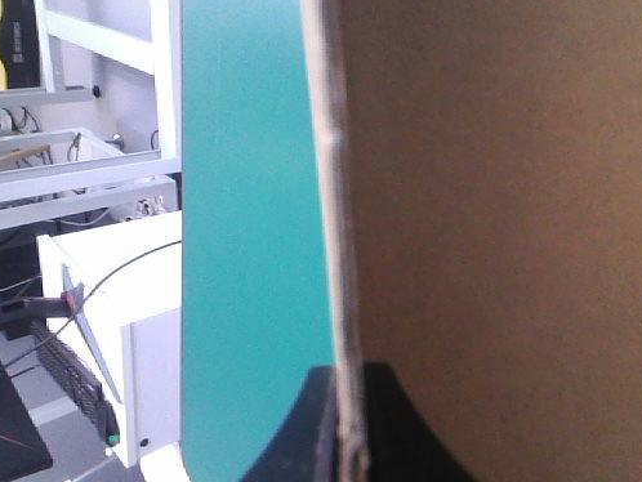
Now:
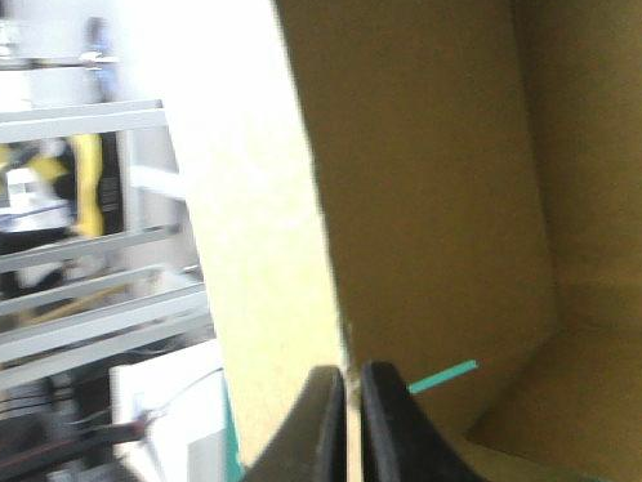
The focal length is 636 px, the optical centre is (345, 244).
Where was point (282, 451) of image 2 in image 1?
on the gripper
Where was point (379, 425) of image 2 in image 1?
on the gripper
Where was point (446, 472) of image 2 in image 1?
on the gripper
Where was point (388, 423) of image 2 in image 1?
on the gripper
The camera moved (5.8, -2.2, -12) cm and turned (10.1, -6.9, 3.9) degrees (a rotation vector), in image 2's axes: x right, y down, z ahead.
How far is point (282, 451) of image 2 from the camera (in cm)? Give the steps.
Match in image 1: it moves with the camera, so can't triangulate
Estimated depth ~ 8.6 cm
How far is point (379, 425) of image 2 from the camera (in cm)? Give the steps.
Match in image 1: it moves with the camera, so can't triangulate
Estimated depth ~ 9.2 cm
